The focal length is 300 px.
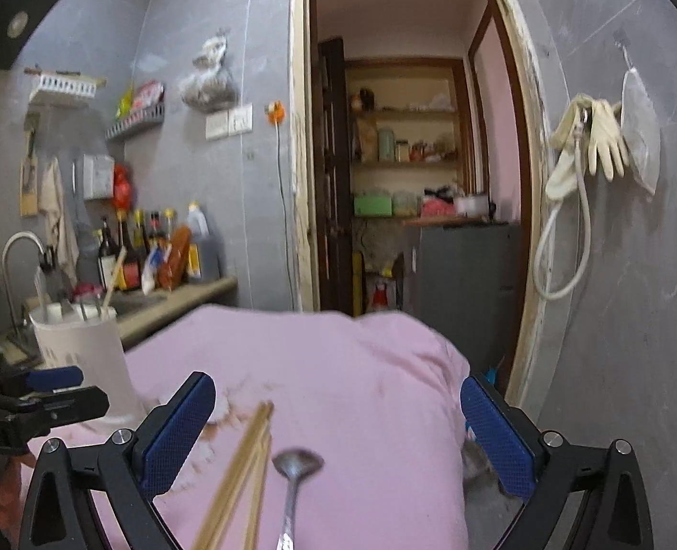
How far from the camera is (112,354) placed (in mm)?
215

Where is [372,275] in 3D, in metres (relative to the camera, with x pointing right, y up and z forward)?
(0.243, 0.001, 2.090)

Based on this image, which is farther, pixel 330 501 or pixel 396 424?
pixel 396 424

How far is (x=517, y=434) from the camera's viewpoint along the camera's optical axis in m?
0.06

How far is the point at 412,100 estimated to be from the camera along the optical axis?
6.074ft

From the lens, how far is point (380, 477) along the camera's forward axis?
0.625 ft

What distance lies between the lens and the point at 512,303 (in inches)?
44.14

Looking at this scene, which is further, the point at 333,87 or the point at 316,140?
the point at 333,87

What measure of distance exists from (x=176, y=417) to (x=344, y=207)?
156.6cm

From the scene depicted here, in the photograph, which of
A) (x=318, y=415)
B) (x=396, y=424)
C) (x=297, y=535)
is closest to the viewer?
(x=297, y=535)

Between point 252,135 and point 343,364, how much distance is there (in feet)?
2.41

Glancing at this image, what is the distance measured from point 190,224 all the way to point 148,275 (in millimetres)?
206

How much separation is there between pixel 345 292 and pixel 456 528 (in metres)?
1.51

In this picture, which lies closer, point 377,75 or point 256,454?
point 256,454

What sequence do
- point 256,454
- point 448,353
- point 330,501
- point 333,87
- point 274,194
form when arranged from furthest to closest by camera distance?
point 333,87
point 274,194
point 448,353
point 256,454
point 330,501

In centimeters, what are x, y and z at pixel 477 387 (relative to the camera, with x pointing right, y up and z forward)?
(4.9, -3.9, 9.1)

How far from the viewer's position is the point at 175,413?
7.3cm

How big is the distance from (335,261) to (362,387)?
119.6 cm

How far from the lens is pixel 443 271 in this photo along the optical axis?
1.14 metres

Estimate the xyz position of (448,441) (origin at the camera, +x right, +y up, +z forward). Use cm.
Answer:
(10.2, -15.1, 22.6)

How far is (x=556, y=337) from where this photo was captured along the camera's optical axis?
727 millimetres

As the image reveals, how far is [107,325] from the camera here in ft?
0.69

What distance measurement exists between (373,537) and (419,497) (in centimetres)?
4.9
